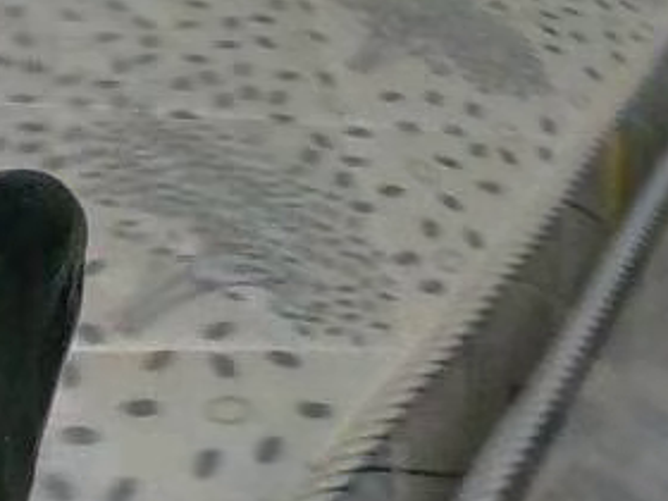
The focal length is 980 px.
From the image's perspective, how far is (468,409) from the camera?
303mm

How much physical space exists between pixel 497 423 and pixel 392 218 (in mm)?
78

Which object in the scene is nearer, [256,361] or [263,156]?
[256,361]

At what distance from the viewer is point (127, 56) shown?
1.150 ft

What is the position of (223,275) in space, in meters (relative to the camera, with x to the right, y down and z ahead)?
(-0.034, 0.007, 0.290)

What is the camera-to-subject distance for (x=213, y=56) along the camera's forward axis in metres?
0.364

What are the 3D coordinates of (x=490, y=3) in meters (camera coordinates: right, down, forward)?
(0.073, -0.117, 0.448)

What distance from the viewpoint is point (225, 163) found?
32.3cm

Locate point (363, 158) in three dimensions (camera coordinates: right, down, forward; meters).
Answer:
(0.010, -0.033, 0.345)

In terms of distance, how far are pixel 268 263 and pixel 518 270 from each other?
89 mm

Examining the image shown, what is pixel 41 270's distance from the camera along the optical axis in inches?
3.48

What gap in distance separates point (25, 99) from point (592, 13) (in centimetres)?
28.5

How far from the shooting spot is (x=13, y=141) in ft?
1.001

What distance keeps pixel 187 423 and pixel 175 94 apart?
13.5cm

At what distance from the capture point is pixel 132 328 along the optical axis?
26.8cm

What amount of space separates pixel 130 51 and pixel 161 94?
0.027 m

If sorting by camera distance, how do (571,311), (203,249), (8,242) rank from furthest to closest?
(571,311), (203,249), (8,242)

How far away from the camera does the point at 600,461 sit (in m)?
0.842

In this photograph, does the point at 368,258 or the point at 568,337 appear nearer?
the point at 368,258

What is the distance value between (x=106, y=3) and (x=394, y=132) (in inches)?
4.88

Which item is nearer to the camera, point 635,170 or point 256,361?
point 256,361

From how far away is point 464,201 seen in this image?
343 millimetres

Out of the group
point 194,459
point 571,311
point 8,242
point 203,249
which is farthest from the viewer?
point 571,311
